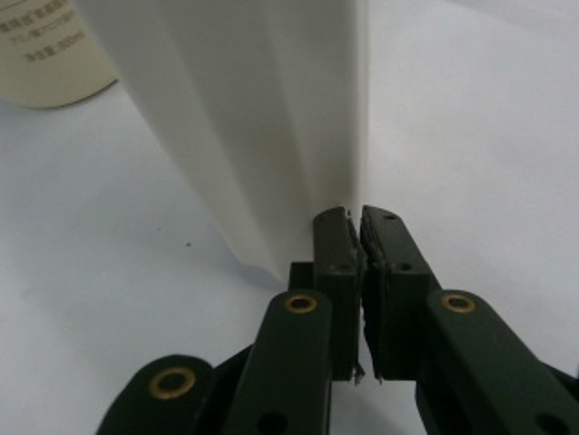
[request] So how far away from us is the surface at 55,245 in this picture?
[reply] 15.3 cm.
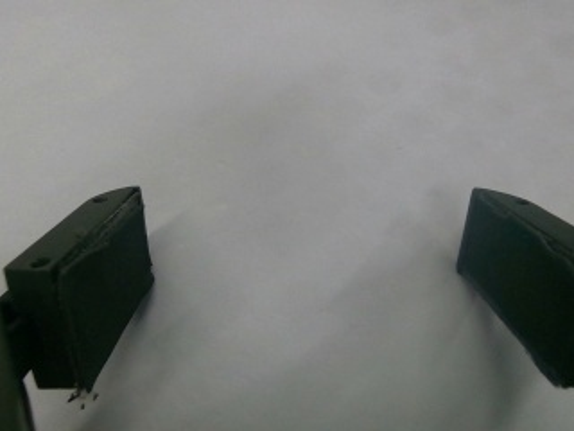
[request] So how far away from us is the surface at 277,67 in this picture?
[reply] 13.3 cm.
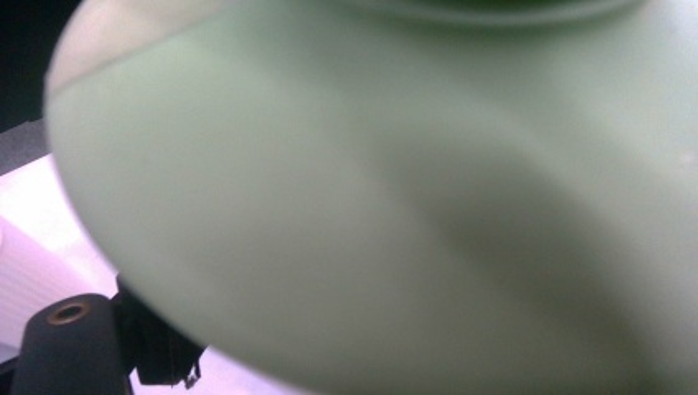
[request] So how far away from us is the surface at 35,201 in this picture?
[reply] 34.7 cm.
